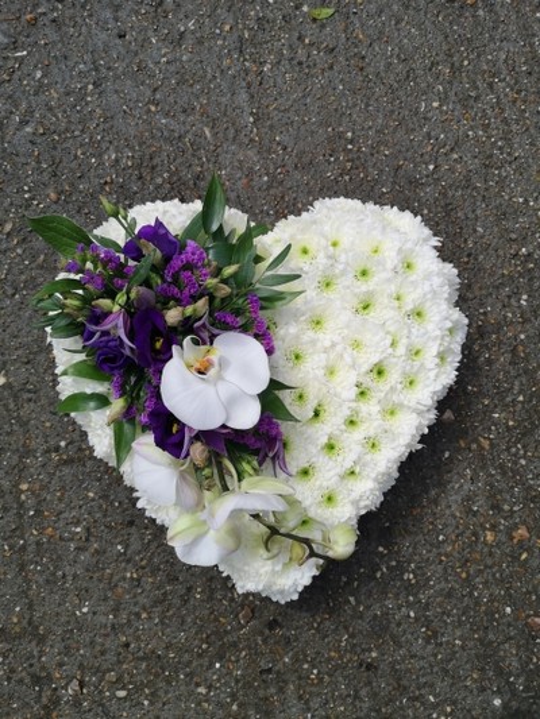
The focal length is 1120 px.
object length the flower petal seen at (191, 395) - 6.7 cm
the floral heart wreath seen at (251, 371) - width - 37.1 cm
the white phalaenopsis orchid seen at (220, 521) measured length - 11.0 cm
